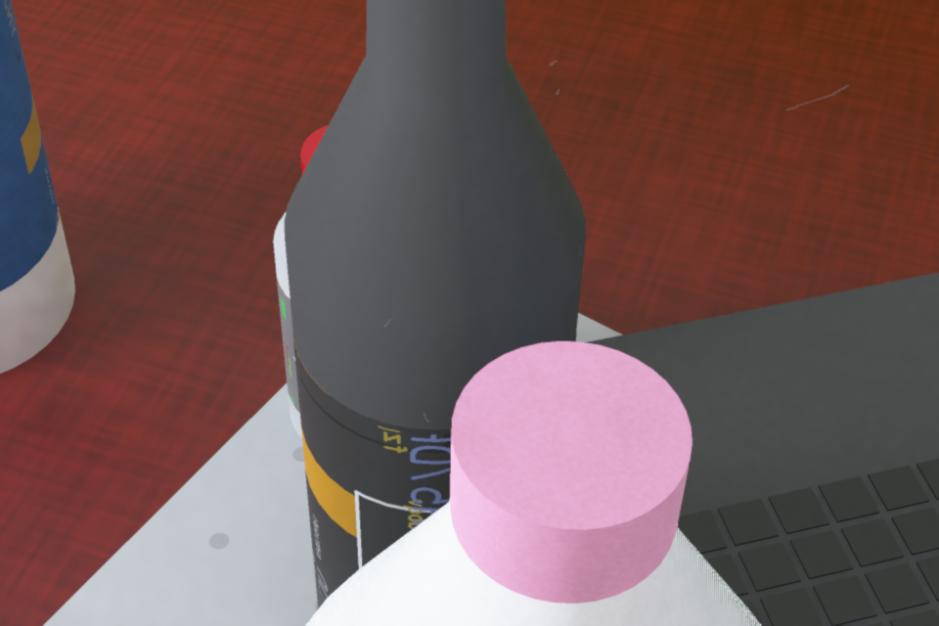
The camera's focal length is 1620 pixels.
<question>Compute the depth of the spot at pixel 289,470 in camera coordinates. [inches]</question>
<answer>In camera coordinates, the spot at pixel 289,470 has a depth of 23.0 inches.</answer>
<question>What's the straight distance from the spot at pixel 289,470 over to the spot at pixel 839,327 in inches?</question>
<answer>The spot at pixel 289,470 and the spot at pixel 839,327 sit about 8.6 inches from each other.</answer>
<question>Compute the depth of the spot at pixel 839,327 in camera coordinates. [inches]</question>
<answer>The image puts the spot at pixel 839,327 at a depth of 24.5 inches.</answer>
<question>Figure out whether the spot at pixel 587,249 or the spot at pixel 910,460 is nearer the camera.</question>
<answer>Between the spot at pixel 587,249 and the spot at pixel 910,460, the nearer to the camera turns out to be the spot at pixel 910,460.</answer>
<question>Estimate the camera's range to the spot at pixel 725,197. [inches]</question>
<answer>Along the camera's viewing axis, the spot at pixel 725,197 is 27.1 inches out.</answer>
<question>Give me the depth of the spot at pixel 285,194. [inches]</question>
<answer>In camera coordinates, the spot at pixel 285,194 has a depth of 27.0 inches.</answer>
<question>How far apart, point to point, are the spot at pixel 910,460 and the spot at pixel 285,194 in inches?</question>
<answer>The actual distance between the spot at pixel 910,460 and the spot at pixel 285,194 is close to 11.0 inches.</answer>
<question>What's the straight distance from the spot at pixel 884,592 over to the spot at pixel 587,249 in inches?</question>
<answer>distance from the spot at pixel 884,592 to the spot at pixel 587,249 is roughly 7.7 inches</answer>
